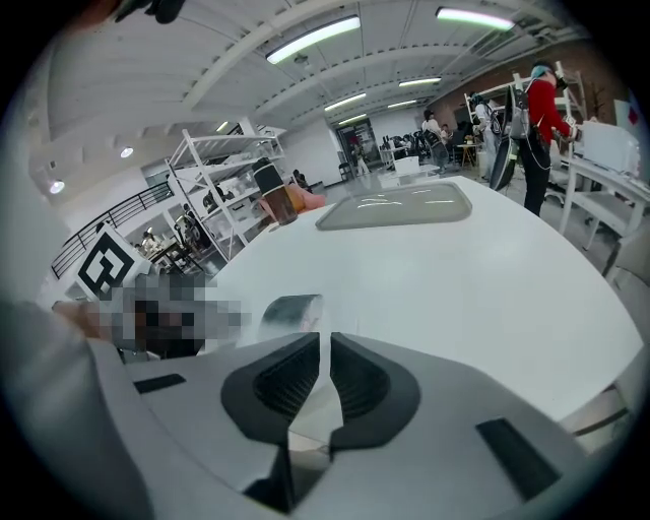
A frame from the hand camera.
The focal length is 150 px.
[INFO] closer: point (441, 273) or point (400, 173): point (441, 273)
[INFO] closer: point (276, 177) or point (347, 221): point (347, 221)
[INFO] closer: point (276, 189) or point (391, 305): point (391, 305)
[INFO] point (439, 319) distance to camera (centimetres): 12.3
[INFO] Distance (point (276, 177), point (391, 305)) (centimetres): 54.7
